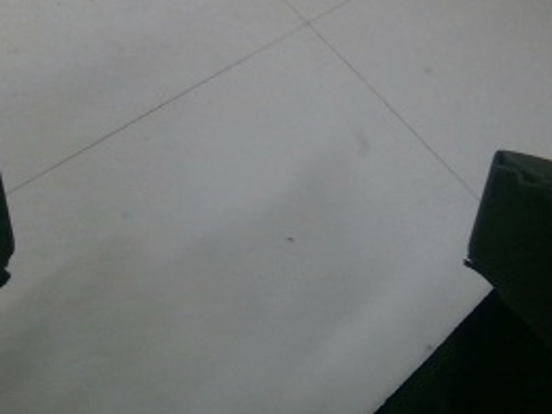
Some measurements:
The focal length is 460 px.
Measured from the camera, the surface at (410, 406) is 13 cm away.
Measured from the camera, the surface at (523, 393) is 14 cm away.
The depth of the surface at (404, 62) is 18 cm.
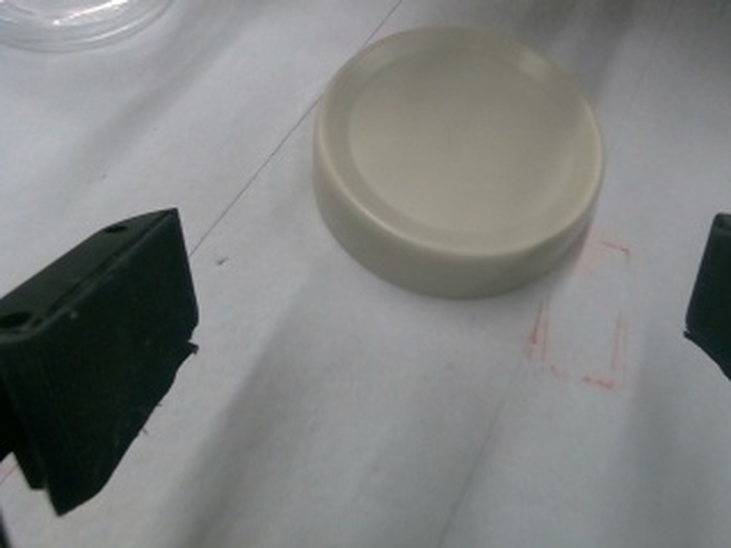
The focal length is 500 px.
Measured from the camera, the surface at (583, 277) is 14 cm away.
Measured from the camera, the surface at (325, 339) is 13 cm away.
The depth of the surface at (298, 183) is 15 cm.
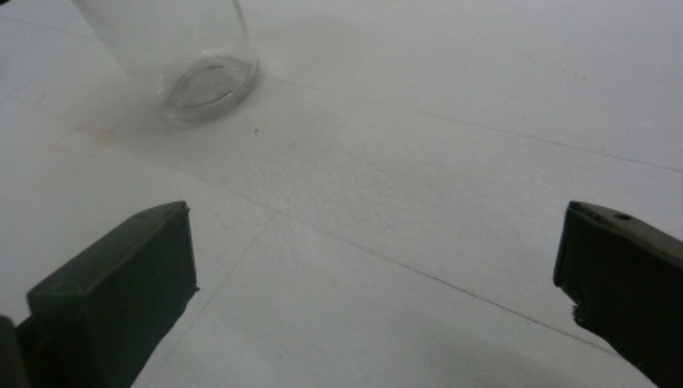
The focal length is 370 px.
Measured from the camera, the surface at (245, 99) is 25 cm away.
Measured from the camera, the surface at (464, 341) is 13 cm away.
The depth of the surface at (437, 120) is 21 cm.
